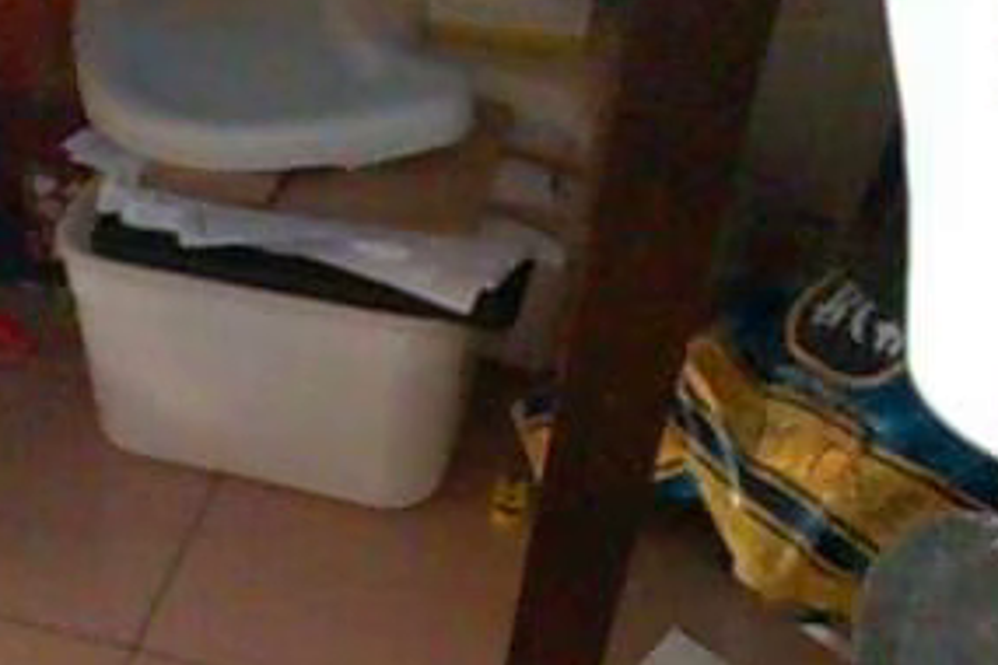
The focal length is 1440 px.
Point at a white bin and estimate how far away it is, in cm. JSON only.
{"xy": [292, 390], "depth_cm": 106.7}
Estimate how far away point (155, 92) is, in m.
1.051
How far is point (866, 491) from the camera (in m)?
0.876
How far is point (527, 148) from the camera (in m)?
1.075
